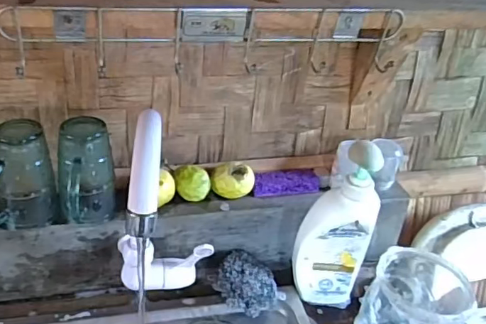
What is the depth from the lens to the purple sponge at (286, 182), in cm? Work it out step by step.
Edges: (254, 186), (320, 180)
Real size parallel to the image plane ≈ 9.5 cm
Size in the image = √((320 - 254)² + (186 - 180)²) = 66 px
Focal length ≈ 480 px
Depth = focal length × real size / size in the image = 480 × 9.5 / 66 = 69.1 cm
